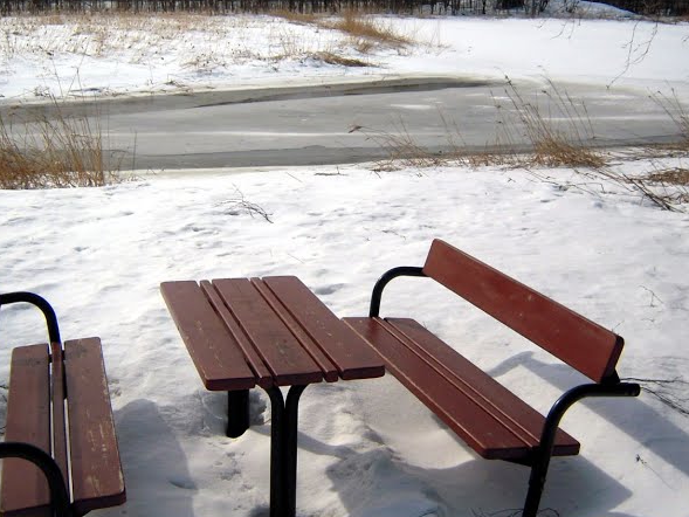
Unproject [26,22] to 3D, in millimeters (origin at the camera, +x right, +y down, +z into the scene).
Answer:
(-12993, -9618, 29422)

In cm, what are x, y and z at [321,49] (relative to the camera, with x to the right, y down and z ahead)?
(-77, -687, 2400)

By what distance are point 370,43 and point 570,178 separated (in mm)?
20033

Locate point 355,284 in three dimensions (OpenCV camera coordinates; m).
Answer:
(0.06, 0.16, 4.53)

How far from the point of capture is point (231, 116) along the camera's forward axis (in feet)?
41.3

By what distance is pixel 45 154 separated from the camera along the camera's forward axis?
7.48 meters

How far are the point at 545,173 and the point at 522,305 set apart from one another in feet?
15.1

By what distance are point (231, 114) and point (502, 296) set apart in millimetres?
10437

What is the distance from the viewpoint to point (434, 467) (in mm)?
3023

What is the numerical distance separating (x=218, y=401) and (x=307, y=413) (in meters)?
0.42

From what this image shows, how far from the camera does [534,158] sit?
8189 millimetres

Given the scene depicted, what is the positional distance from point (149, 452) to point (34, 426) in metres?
0.61

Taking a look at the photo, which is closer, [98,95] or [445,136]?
[445,136]

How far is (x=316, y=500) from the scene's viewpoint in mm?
2816

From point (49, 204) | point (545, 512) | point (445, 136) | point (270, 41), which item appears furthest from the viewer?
point (270, 41)

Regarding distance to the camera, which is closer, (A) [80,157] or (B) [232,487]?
(B) [232,487]

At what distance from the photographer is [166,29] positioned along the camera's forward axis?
2772cm

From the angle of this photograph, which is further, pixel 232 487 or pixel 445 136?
pixel 445 136

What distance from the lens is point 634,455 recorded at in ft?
9.61

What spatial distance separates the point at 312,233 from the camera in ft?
17.7

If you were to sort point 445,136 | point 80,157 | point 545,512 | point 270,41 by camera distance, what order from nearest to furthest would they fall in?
point 545,512
point 80,157
point 445,136
point 270,41

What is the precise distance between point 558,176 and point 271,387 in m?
5.49

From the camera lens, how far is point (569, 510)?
271 cm
